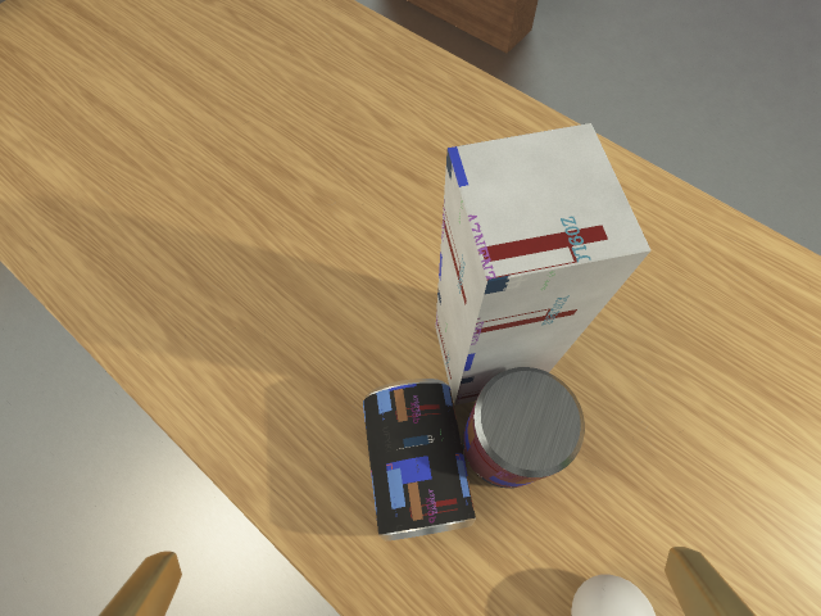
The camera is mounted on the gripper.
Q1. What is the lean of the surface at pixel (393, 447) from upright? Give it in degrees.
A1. 64

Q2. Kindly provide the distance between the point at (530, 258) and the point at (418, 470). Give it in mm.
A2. 194

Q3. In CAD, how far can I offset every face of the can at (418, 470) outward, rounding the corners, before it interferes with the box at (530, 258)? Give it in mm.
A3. 4

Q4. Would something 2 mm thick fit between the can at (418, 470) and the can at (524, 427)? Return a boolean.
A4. True

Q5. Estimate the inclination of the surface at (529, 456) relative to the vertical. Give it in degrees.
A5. 90

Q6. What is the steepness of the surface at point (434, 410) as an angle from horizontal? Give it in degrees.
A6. 31

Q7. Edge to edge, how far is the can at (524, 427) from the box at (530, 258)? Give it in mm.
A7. 4

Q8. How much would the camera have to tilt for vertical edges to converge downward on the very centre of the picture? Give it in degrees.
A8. 24

